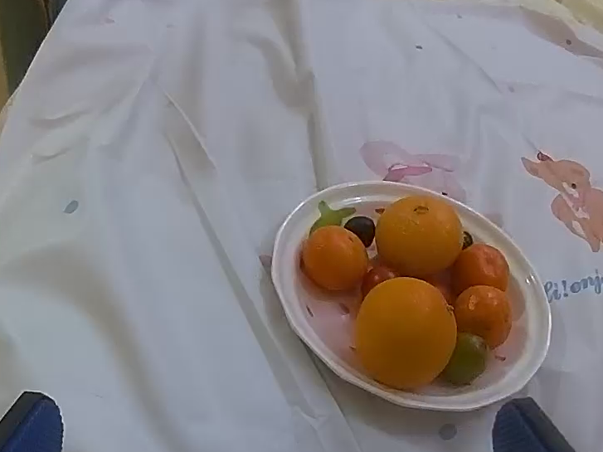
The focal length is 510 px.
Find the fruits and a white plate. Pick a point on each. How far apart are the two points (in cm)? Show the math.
Fruits: pixel (404, 333), depth ~ 26.4 cm
White plate: pixel (522, 303), depth ~ 33.5 cm
Offset in the image plane ~ 10.9 cm
Depth offset = 33.5 - 26.4 = 7.1 cm
Total distance = sqrt(offset in the image plane**2 + depth offset**2) = sqrt(10.9**2 + 7.1**2) = 13.0 cm
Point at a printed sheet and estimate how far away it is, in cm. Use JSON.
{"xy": [149, 303], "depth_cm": 28.4}
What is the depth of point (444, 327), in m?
0.27
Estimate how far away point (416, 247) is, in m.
0.33
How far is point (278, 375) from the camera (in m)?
0.28
